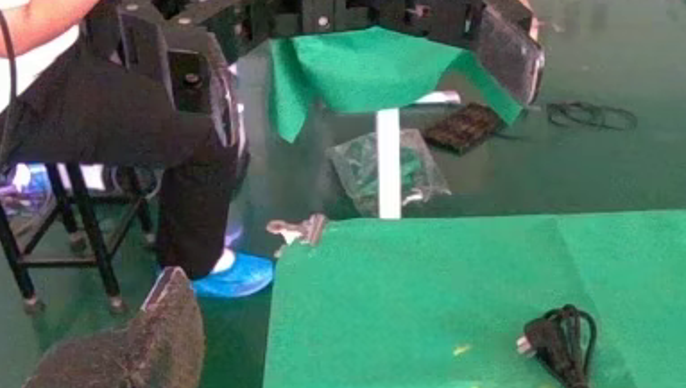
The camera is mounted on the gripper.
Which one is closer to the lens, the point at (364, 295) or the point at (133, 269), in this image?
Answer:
the point at (364, 295)
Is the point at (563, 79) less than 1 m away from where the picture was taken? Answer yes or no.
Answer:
no
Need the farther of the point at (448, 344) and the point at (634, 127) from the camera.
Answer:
the point at (634, 127)
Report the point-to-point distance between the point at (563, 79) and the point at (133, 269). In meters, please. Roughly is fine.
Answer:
around 1.5 m
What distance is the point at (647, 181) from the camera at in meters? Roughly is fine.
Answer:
around 2.0 m
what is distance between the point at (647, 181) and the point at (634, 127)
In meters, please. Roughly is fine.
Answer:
around 0.3 m
